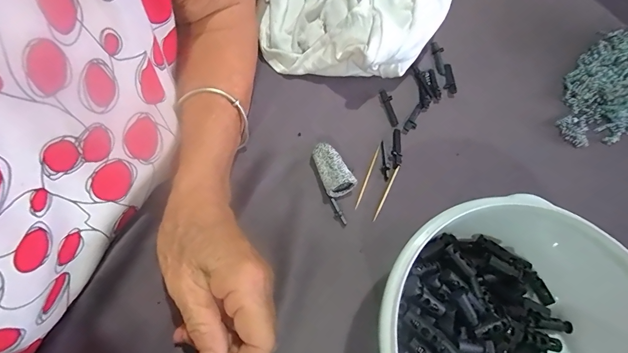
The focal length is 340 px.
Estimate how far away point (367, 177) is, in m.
0.296
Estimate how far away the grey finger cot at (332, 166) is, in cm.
28.5
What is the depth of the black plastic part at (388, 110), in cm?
31.6
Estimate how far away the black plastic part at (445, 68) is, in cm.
33.4
